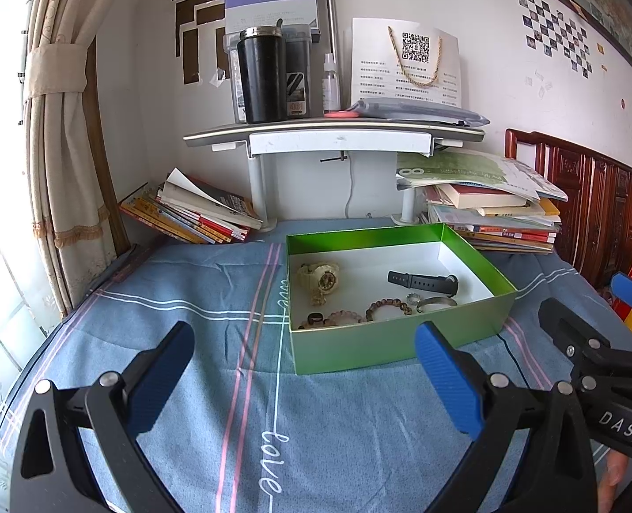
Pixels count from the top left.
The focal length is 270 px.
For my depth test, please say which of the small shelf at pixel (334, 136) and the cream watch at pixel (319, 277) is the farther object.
cream watch
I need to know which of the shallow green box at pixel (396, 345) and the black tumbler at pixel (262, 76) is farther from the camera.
black tumbler
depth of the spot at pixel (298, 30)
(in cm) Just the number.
33.9
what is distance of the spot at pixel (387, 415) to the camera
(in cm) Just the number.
23.0
